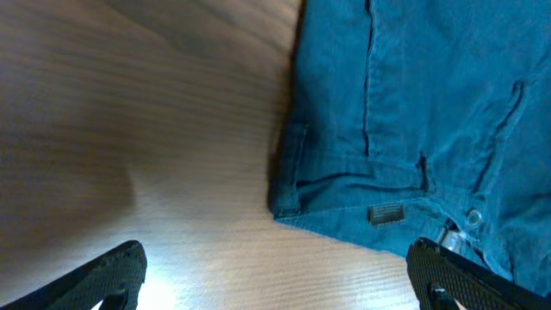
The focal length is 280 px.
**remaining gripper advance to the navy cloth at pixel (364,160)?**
around 9.1 centimeters

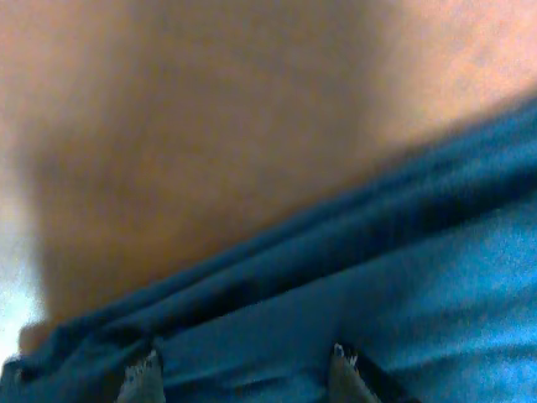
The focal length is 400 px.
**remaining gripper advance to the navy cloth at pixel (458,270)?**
around 2.2 centimeters

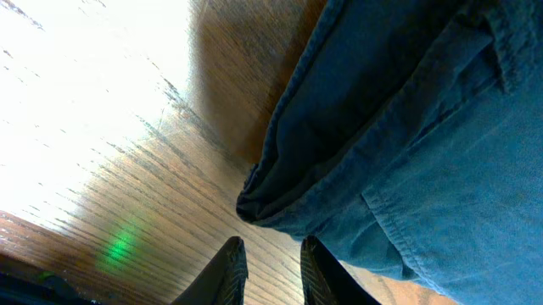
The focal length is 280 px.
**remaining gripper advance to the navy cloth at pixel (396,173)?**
around 2.3 centimeters

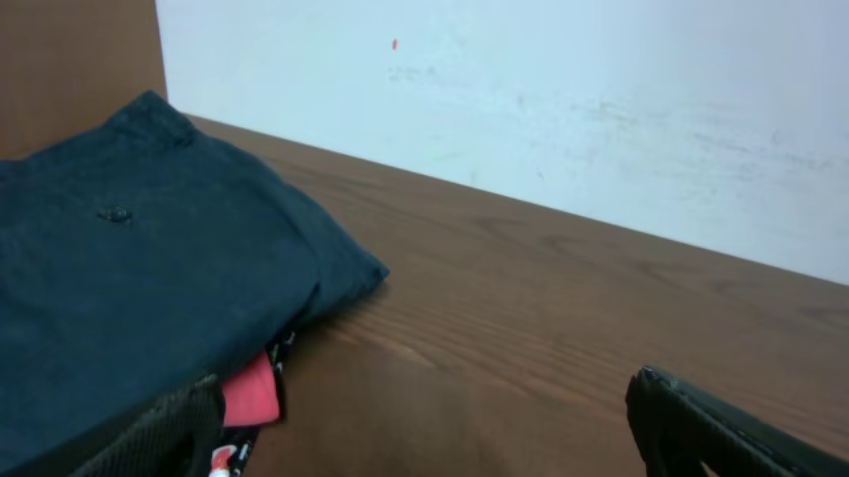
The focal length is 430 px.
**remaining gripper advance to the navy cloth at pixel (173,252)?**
around 13.9 centimeters

